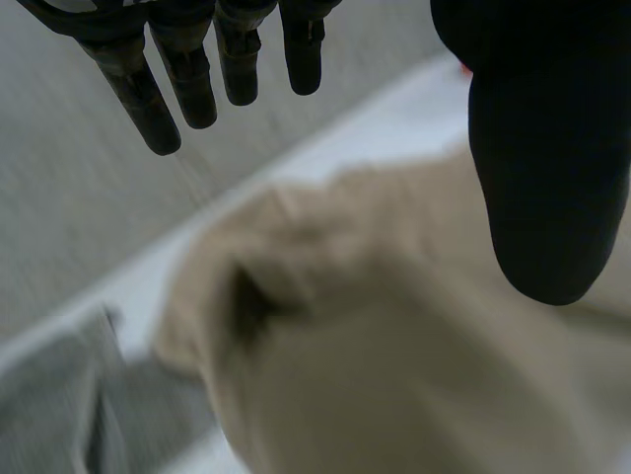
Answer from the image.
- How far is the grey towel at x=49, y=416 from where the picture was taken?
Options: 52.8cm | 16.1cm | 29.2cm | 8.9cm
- 29.2cm
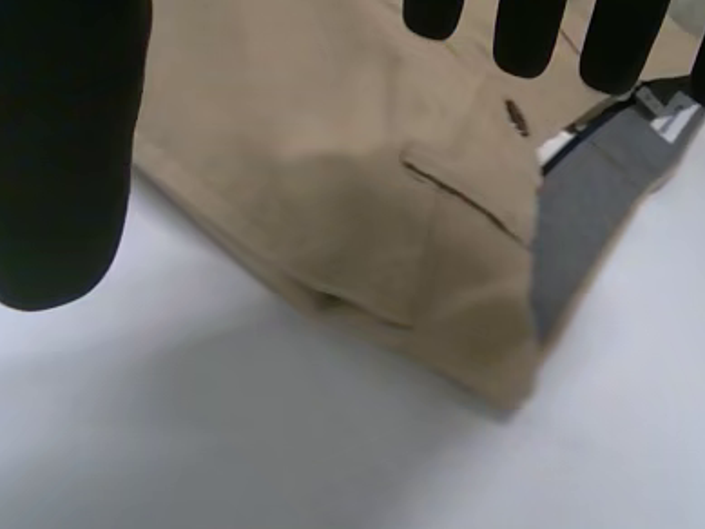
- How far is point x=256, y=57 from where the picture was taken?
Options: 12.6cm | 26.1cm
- 26.1cm
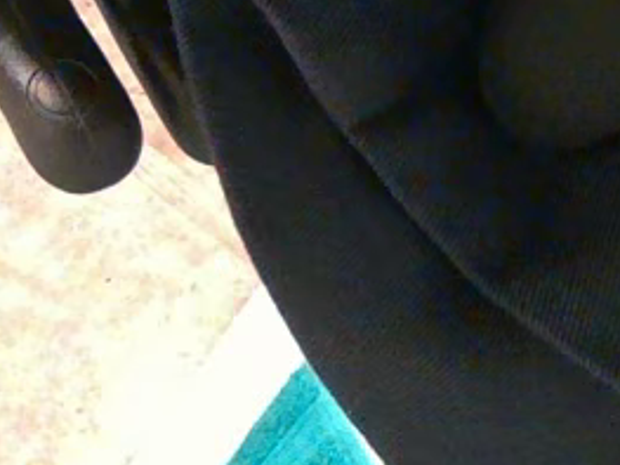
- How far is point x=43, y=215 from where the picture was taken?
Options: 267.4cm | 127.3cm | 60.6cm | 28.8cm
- 60.6cm
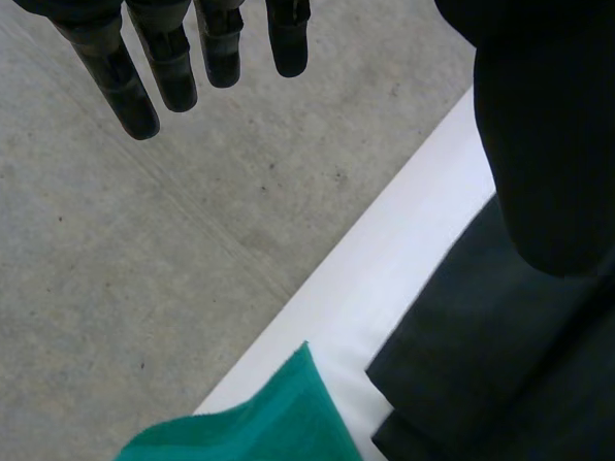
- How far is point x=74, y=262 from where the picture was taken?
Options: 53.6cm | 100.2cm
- 53.6cm
